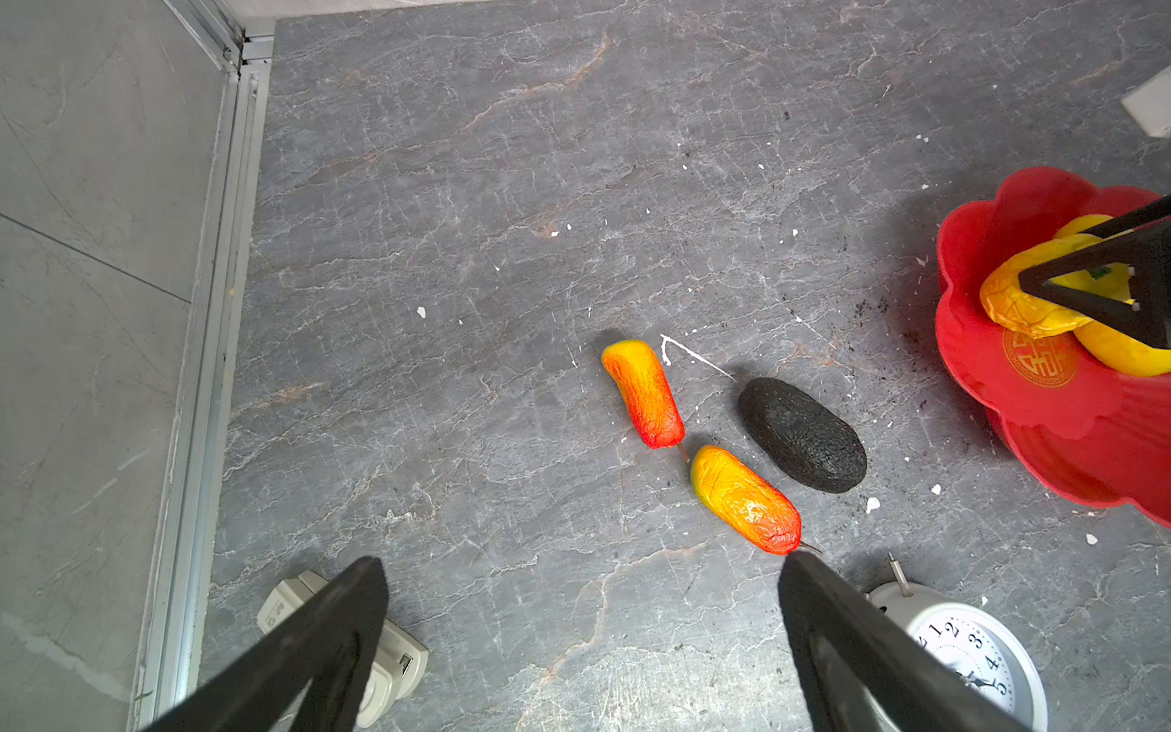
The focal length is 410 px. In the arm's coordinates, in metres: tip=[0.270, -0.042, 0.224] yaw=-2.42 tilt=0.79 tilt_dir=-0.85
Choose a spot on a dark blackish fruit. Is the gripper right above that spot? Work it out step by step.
Dark blackish fruit: at (811, 443)
Spot straight below the gripper: (582, 529)
Gap right in the picture ≈ 0.153 m
Gap up in the picture ≈ 0.050 m
Picture right, in the arm's axes = (cos(yaw), sin(yaw)) = (cos(-2.42), sin(-2.42)) = (-0.751, -0.661)
Picture up, in the arm's axes = (-sin(yaw), cos(yaw)) = (0.661, -0.751)
Move = gap right × picture right + gap up × picture up = 0.153 × (-0.751, -0.661) + 0.050 × (0.661, -0.751) = (-0.082, -0.139) m
New position = tip + move = (0.270, -0.042) + (-0.082, -0.139) = (0.188, -0.181) m
Distance to move = √((-0.082)² + (-0.139)²) = 0.161 m
Lined up (within 0.02 m)? 0.161 ≥ 0.02, so no
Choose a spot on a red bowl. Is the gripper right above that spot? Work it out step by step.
Red bowl: at (1067, 433)
Spot straight below the gripper: (582, 529)
Gap right in the picture ≈ 0.364 m
Gap up in the picture ≈ 0.058 m
Picture right, in the arm's axes = (cos(yaw), sin(yaw)) = (cos(-2.42), sin(-2.42)) = (-0.751, -0.661)
Picture up, in the arm's axes = (-sin(yaw), cos(yaw)) = (0.661, -0.751)
Move = gap right × picture right + gap up × picture up = 0.364 × (-0.751, -0.661) + 0.058 × (0.661, -0.751) = (-0.235, -0.284) m
New position = tip + move = (0.270, -0.042) + (-0.235, -0.284) = (0.035, -0.326) m
Distance to move = √((-0.235)² + (-0.284)²) = 0.369 m
Lined up (within 0.02 m)? 0.369 ≥ 0.02, so no
